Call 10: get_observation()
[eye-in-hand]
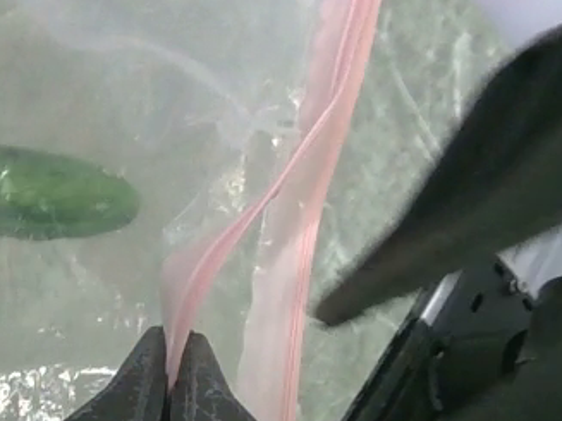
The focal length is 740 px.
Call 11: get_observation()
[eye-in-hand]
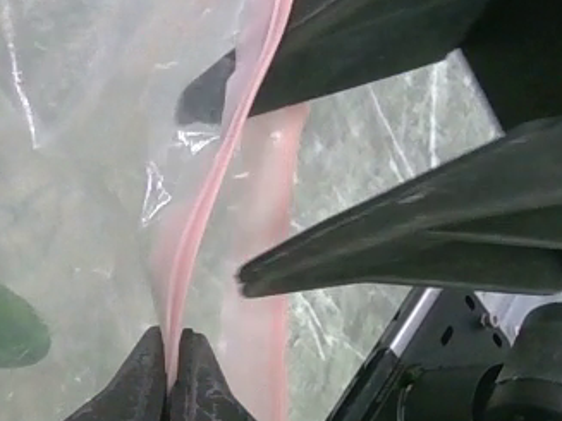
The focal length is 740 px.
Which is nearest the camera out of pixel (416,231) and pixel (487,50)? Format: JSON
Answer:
{"value": "pixel (416,231)"}
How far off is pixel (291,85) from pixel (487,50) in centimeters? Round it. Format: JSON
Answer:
{"value_cm": 5}
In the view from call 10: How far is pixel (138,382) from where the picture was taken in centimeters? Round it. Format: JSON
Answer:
{"value_cm": 11}
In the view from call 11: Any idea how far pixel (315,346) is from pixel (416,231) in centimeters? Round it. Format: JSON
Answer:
{"value_cm": 30}
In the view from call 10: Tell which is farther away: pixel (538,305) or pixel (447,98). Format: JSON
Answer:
{"value": "pixel (447,98)"}
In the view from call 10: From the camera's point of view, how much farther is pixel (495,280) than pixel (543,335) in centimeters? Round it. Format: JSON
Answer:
{"value_cm": 14}
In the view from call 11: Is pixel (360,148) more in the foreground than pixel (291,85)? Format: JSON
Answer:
{"value": false}
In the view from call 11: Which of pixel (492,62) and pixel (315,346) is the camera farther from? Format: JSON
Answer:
{"value": "pixel (315,346)"}
